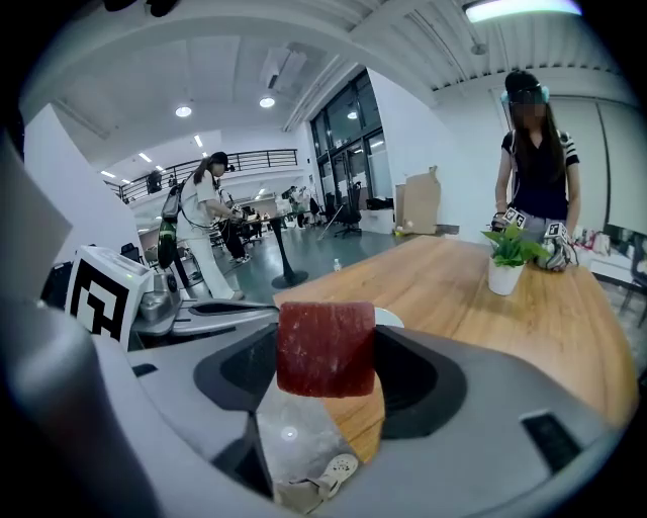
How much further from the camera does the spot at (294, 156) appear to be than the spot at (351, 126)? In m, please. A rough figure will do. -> Depth difference is 2.2m.
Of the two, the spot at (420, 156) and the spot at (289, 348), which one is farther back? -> The spot at (420, 156).
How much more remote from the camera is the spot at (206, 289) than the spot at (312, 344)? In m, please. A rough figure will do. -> 1.8m.
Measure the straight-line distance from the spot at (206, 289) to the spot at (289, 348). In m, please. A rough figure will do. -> roughly 2.5m
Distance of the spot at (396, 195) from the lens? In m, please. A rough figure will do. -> The camera is 3.1m from the spot at (396, 195).
